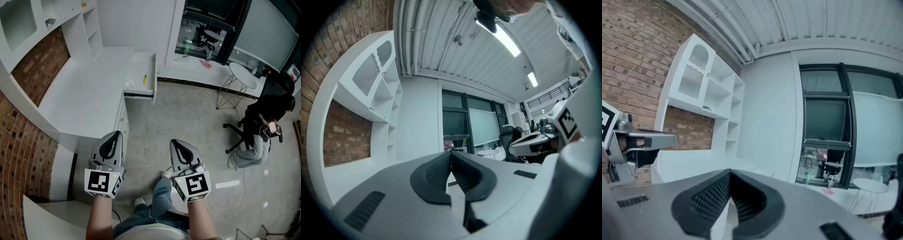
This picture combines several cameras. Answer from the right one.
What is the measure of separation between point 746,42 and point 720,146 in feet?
5.17

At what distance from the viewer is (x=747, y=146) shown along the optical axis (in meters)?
1.53

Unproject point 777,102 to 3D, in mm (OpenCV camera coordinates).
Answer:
(397, -271, 1495)

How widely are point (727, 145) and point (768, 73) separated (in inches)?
57.11

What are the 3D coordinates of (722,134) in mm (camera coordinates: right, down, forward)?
(-352, 174, 1067)

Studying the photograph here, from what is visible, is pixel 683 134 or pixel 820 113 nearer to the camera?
pixel 683 134

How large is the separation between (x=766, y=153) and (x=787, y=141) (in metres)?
0.37

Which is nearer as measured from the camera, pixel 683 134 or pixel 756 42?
pixel 683 134

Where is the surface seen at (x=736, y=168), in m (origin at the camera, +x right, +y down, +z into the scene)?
(-0.150, 0.483, 0.862)

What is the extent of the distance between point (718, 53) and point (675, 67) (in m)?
1.00

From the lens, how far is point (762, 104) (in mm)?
1585

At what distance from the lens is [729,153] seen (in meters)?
1.28

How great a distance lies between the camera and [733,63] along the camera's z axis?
1657 millimetres

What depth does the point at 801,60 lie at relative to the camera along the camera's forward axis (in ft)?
5.35

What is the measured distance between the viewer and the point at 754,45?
5.372 feet

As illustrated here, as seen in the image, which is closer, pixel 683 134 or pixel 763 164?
pixel 683 134

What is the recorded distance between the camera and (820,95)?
146.7 cm

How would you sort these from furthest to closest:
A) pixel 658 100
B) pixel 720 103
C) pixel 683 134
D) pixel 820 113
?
1. pixel 820 113
2. pixel 720 103
3. pixel 683 134
4. pixel 658 100

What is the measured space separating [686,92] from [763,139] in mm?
1215

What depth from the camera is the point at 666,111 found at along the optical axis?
0.65m

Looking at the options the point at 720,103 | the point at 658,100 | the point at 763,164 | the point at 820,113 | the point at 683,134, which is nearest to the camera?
the point at 658,100

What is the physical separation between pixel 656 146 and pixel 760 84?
5.709 feet

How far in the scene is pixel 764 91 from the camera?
161.8 cm
